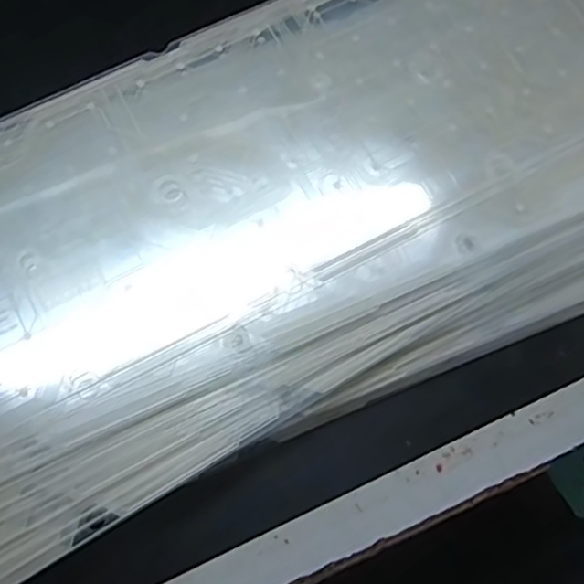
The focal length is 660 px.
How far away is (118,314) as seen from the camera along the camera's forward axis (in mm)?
256

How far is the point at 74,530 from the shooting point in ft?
0.826

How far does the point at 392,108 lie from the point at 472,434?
0.151 meters

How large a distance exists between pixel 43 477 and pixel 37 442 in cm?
1.4

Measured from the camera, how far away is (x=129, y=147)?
10.66 inches

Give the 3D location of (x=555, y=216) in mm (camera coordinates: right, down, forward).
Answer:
(107, -32, 281)

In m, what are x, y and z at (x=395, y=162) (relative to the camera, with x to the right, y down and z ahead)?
(0.043, -0.056, 0.283)

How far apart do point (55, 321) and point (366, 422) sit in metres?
0.146

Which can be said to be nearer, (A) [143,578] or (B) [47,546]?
(B) [47,546]

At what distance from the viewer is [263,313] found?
0.856 ft

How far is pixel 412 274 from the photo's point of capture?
26.8 centimetres

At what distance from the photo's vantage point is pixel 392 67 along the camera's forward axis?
0.959ft

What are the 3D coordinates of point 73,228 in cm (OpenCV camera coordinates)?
(-9.0, -2.6, 26.2)

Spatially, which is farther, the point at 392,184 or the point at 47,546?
the point at 392,184

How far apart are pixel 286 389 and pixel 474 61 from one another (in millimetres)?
166

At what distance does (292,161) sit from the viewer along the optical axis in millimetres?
277

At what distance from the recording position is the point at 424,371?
0.300 metres

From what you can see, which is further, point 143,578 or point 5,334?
point 143,578

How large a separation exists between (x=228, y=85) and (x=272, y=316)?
10.3cm

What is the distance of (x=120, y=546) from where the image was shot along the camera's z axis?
11.16 inches
